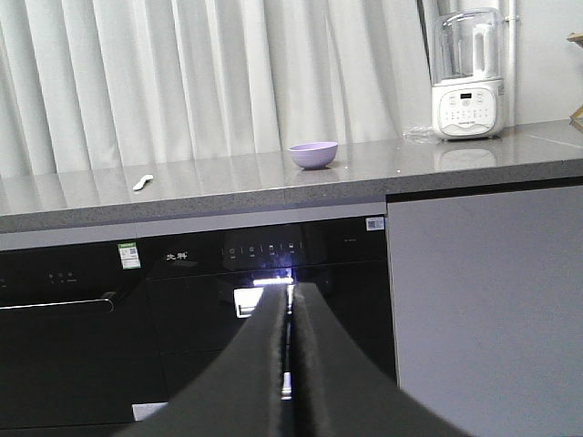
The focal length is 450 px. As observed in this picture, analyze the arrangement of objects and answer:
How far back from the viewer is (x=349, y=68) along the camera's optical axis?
1.513 m

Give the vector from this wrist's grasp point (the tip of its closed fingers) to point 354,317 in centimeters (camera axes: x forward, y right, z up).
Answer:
(90.4, 14.4, -22.7)

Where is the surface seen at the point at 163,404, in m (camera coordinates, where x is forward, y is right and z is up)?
(1.201, -0.336, -0.530)

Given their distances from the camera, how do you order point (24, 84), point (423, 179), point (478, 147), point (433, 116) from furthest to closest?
point (24, 84), point (433, 116), point (478, 147), point (423, 179)

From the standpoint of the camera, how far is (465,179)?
3.232 ft

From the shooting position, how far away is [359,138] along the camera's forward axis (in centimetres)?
156.6

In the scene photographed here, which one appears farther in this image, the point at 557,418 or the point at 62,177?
the point at 62,177

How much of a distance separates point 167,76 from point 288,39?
1.467ft

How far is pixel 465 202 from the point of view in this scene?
36.76 inches

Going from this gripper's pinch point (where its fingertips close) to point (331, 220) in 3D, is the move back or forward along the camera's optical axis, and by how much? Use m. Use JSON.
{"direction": "forward", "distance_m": 0.859}

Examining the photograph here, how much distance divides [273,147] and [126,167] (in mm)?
547

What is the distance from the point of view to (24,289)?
3.713 feet

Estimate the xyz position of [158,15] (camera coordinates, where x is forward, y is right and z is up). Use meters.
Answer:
(1.545, -0.451, 0.641)

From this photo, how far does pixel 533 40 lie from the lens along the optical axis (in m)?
1.485

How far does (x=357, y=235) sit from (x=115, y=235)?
0.572 metres

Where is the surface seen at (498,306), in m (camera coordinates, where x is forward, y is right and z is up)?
(1.072, 0.489, -0.241)

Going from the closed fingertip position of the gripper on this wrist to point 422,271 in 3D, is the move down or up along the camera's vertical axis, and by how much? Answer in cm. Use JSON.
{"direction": "down", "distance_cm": 11.6}

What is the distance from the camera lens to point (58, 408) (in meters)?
1.218

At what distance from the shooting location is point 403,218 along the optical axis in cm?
95.5

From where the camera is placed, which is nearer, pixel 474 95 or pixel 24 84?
pixel 474 95

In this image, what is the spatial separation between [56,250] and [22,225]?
0.095 metres

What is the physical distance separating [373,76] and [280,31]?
0.346m

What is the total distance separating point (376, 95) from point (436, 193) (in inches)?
26.45

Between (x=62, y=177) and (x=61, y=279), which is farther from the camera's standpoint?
(x=62, y=177)

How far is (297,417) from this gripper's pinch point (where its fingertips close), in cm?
2.8

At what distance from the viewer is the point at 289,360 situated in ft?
0.375

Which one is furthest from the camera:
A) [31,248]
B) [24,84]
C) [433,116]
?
[24,84]
